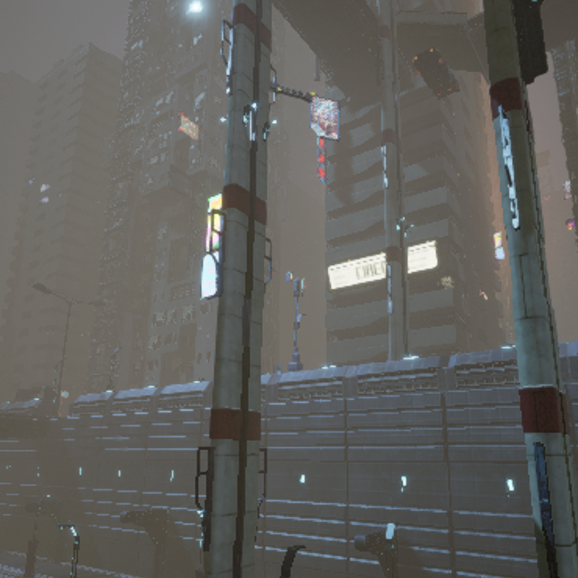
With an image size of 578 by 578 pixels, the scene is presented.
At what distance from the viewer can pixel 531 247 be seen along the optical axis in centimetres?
1313

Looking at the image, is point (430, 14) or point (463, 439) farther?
point (430, 14)

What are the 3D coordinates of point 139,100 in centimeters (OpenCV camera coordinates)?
(-2162, -2714, 7698)

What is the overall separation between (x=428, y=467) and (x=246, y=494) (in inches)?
470

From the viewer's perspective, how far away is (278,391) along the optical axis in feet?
108

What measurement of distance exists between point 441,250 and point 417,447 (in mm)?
19719

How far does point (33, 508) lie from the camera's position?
3965cm

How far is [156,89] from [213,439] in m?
73.6

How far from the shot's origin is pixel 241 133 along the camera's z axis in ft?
71.3

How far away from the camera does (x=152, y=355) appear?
6356 centimetres

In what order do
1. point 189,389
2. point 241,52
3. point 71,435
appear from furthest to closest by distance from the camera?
point 71,435 > point 189,389 > point 241,52

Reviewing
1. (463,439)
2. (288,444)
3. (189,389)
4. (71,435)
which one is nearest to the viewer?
(463,439)

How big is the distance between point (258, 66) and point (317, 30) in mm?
20954

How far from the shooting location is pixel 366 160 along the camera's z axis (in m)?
48.2

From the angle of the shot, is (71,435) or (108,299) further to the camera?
(108,299)

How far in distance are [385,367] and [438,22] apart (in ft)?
90.0

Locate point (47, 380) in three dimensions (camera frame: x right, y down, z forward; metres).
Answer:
(-36.91, 14.38, 77.76)

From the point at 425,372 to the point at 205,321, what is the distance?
3647cm

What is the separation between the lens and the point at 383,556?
78.5 ft

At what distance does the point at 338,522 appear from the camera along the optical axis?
27.3m

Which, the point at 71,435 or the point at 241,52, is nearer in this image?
the point at 241,52

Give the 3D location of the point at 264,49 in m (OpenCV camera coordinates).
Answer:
(-1.06, -11.04, 24.42)

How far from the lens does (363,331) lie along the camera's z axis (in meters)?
44.7
